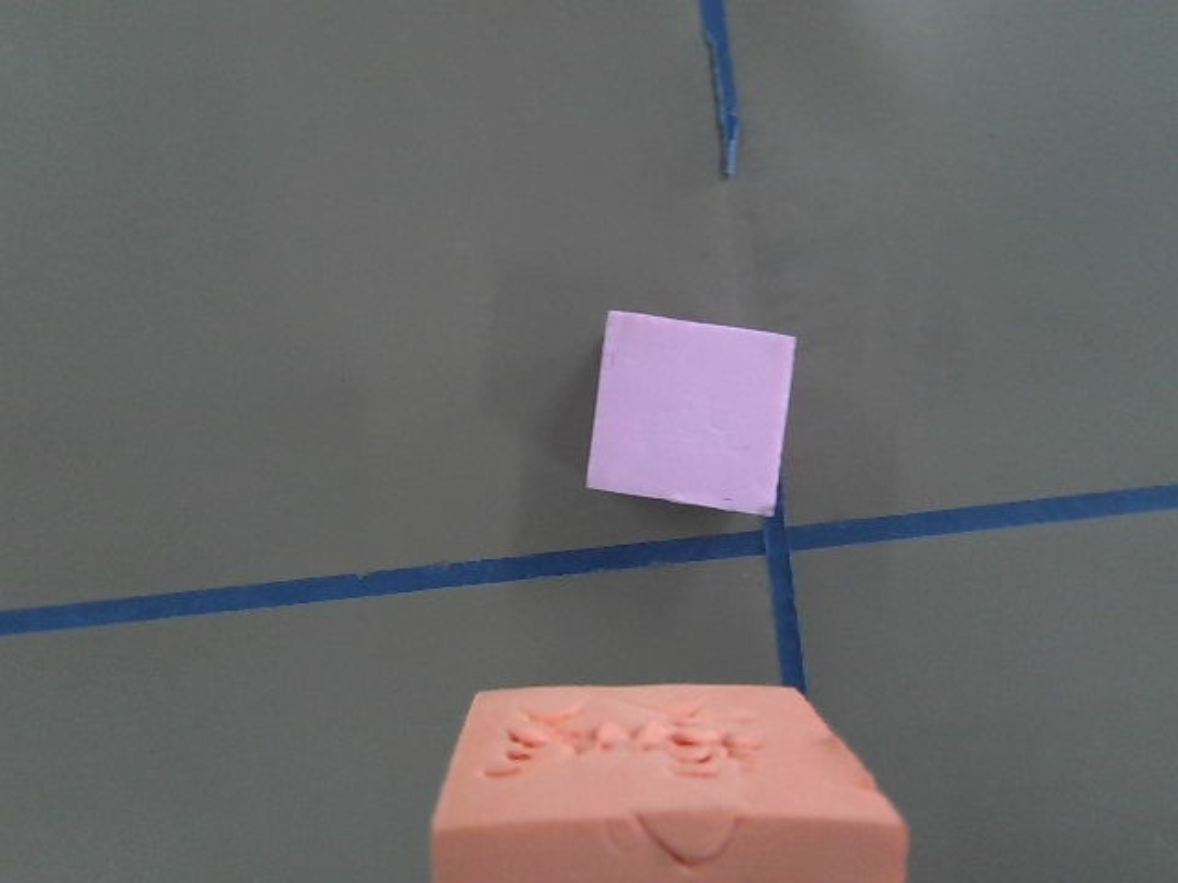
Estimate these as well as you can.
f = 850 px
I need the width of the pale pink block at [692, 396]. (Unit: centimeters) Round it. Looks like 6 centimeters.
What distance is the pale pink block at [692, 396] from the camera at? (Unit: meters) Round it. Roughly 0.28 meters.
